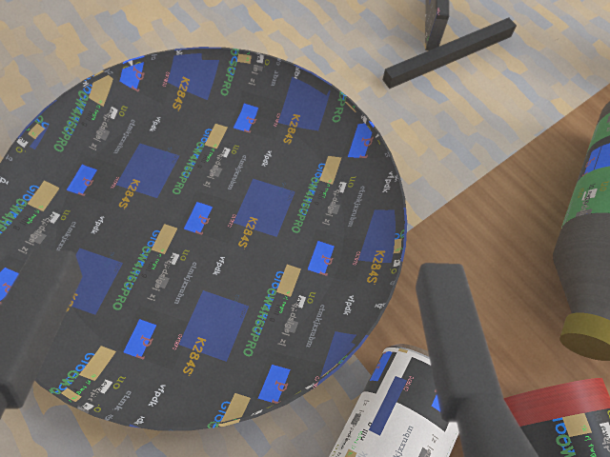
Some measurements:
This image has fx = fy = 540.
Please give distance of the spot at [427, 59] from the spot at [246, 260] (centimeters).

Approx. 21.1 centimeters.

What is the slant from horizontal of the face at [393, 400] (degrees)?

Approx. 28°.

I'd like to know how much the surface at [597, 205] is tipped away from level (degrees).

Approx. 50°.

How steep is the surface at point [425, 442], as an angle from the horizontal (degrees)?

Approx. 21°.

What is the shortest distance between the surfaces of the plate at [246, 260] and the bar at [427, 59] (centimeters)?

Approx. 5.2 centimeters.

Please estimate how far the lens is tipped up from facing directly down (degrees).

Approx. 25°.

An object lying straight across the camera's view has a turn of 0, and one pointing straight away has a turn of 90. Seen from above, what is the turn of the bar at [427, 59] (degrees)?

Approx. 28°.

